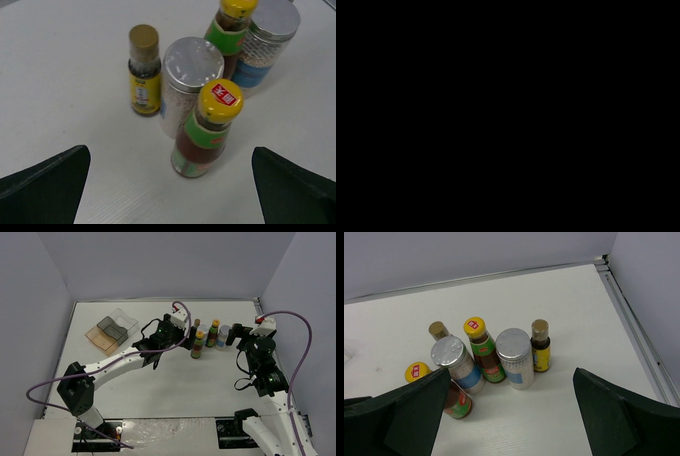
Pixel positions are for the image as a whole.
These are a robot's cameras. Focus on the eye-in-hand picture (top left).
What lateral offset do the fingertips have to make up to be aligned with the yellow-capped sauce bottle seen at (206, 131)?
26 millimetres right.

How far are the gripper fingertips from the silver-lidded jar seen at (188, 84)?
About 110 millimetres.

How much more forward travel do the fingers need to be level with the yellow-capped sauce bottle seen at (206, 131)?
About 54 millimetres.

